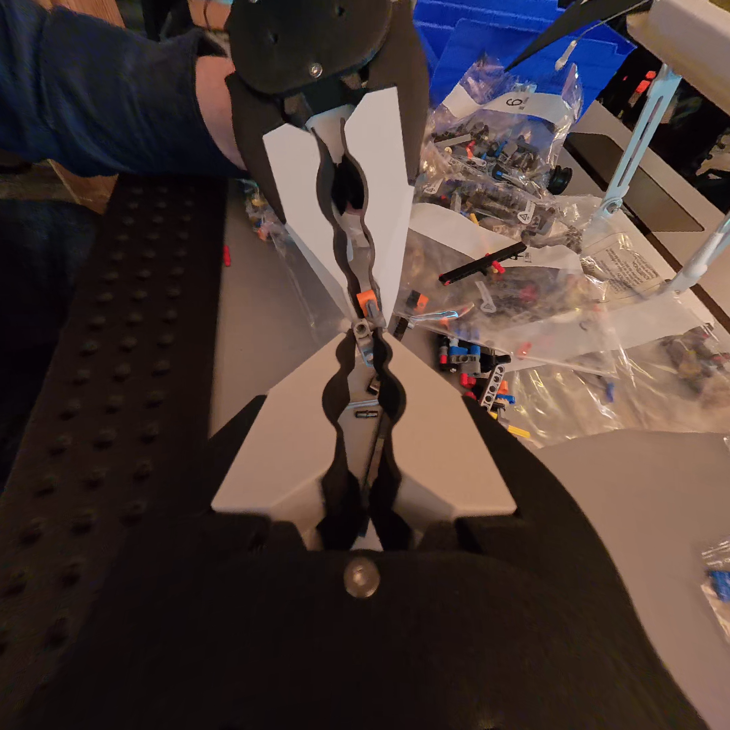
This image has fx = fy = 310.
Depth difference? the spot at x=12, y=167 vs. the spot at x=35, y=59.
[a] 12.4 centimetres
[b] 21.3 centimetres
b
How far from the grey perforated connector seen at x=362, y=331 is the spot at x=238, y=252?
[a] 6.2 centimetres
[b] 21.0 centimetres
[c] 11.4 centimetres
b
Along the viewing direction, how far away is the spot at x=238, y=252?
[a] 99.7 centimetres
[b] 15.8 centimetres
[c] 29.2 centimetres
[d] 53.9 centimetres
c
ok so the grey perforated connector seen at x=362, y=331 and the spot at x=23, y=105, which one is further away from the camera in this shot
[a] the spot at x=23, y=105
[b] the grey perforated connector seen at x=362, y=331
a
Can you tell if the spot at x=691, y=230 is closer to the camera than the spot at x=675, y=561?
[a] No
[b] Yes
a
